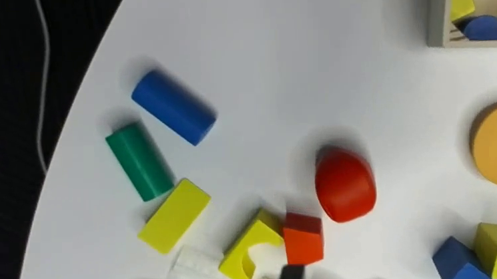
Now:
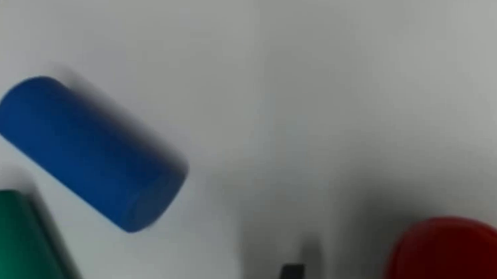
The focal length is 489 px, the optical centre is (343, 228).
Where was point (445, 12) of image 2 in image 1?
[341, 48]
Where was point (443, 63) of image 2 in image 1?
[339, 72]
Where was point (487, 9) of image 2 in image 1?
[360, 48]
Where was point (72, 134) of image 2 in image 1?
[169, 104]
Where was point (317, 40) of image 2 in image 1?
[280, 56]
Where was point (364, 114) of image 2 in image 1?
[302, 93]
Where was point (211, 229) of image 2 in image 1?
[229, 143]
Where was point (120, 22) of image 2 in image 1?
[180, 38]
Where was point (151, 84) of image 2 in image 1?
[198, 71]
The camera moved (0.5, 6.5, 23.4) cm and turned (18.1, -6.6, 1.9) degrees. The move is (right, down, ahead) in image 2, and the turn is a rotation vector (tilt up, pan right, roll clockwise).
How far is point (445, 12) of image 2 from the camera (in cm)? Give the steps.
Match in image 1: (341, 48)
Lens distortion: small
Without the rotation = (341, 48) rotated by (-18.1, 6.6, -1.9) degrees = (393, 209)
Shift in y = 209 - 12 = 197 px
Pixels from centre = 209 - 228 = -19 px
Depth = (focal length * move down - pixels from centre * move ahead) / shift = (489 * 6.5 - (-19) * 23.4) / 197 = (3178.5 - (-444.6)) / 197 = 3623.1 / 197 = 18.4 cm
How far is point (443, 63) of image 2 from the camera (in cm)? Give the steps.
Match in image 1: (339, 72)
Lens distortion: small
Without the rotation = (339, 72) rotated by (-18.1, 6.6, -1.9) degrees = (392, 231)
Shift in y = 231 - 63 = 168 px
Pixels from centre = 231 - 228 = 3 px
Depth = (focal length * move down - pixels from centre * move ahead) / shift = (489 * 6.5 - 3 * 23.4) / 168 = (3178.5 - 70.2) / 168 = 3108.3 / 168 = 18.5 cm
